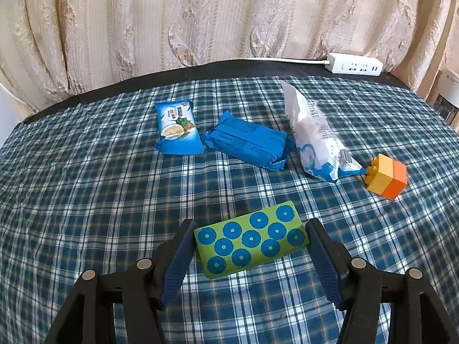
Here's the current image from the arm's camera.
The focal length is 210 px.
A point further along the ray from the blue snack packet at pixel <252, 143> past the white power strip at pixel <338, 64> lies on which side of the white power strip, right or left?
right
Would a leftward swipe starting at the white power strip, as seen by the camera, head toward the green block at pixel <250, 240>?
yes
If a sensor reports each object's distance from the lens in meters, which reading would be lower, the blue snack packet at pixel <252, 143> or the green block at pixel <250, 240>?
the green block
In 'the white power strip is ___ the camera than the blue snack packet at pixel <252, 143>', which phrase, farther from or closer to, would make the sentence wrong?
closer to
